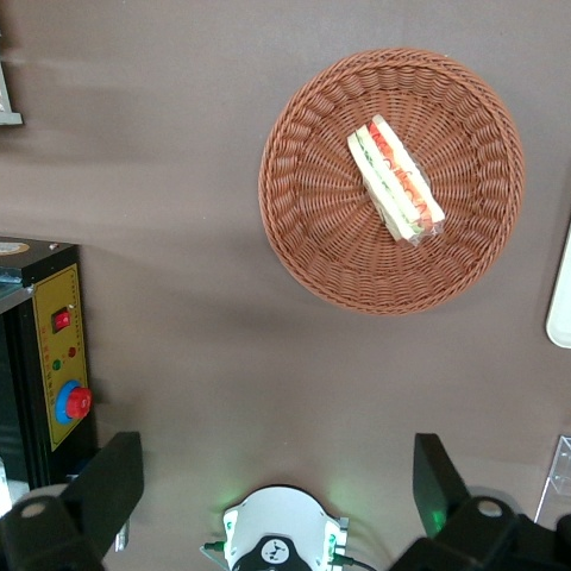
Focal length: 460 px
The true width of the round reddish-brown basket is 29.1 cm.
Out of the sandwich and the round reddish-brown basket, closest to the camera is the sandwich.
